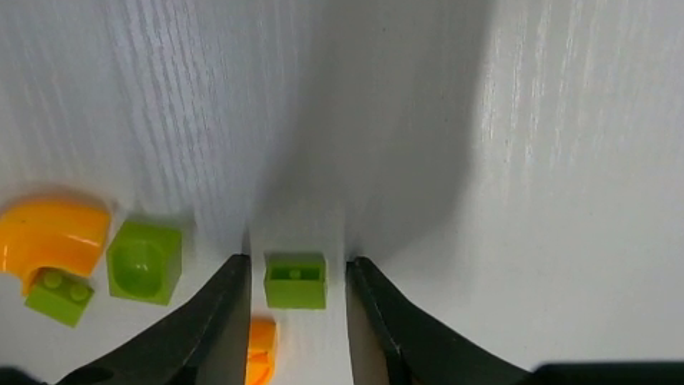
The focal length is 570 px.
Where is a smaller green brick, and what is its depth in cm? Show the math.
Pixel: (295, 276)
Endpoints: (265, 281), (325, 281)
Size in the image = 325 − 265 = 60 px
Real size ≈ 1.6 cm
Distance = focal length × real size ÷ size in the image = 570 × 1.6 ÷ 60 = 15.2 cm
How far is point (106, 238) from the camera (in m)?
0.150
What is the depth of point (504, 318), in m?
0.153
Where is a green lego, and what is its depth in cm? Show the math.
Pixel: (146, 251)
Endpoints: (138, 299), (150, 225)
Size in the image = √((150 − 138)² + (299 − 225)²) = 75 px
Real size ≈ 2.0 cm
Distance = focal length × real size ÷ size in the image = 570 × 2.0 ÷ 75 = 15.2 cm
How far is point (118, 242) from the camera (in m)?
0.144
